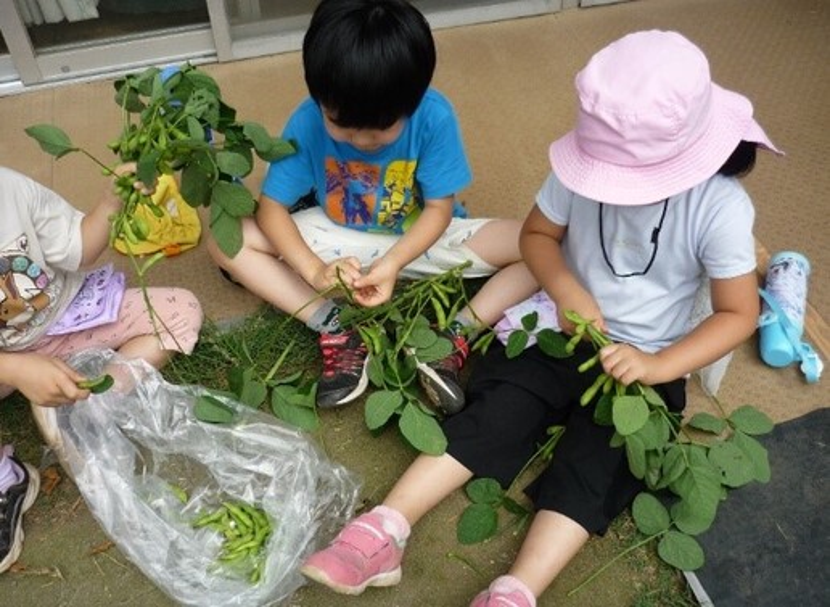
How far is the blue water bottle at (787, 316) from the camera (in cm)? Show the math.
Opposite edges: (791, 251), (808, 383)
Physical span ≈ 20.6 cm
Span in pixels = √((808 - 791)² + (383 - 251)²) = 133 px
Focal length ≈ 820 px
Distance = focal length × physical span / span in pixels = 820 × 20.6 / 133 = 127.0 cm
